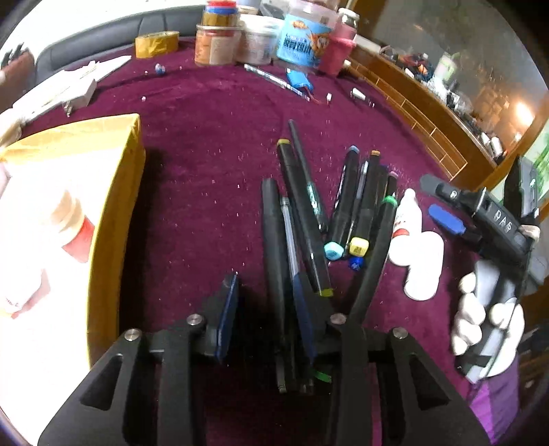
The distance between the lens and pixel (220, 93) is 23.9 cm.
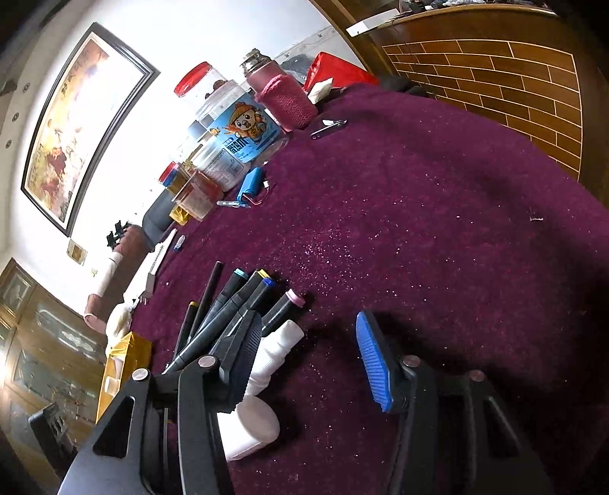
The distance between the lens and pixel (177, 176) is 38.3 cm.
